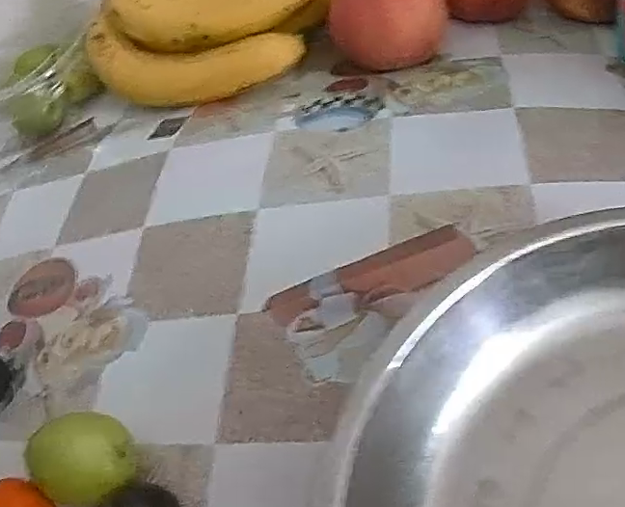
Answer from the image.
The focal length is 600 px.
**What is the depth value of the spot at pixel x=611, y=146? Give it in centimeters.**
approx. 26.9 cm

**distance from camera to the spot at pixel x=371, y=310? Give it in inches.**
approx. 9.5 in

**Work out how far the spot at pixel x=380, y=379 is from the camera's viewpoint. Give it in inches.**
approx. 7.3 in

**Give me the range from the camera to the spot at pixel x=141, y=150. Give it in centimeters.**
approx. 36.7 cm

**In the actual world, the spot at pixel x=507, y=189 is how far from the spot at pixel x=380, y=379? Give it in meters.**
approx. 0.127 m

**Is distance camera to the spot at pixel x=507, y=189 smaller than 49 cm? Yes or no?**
yes

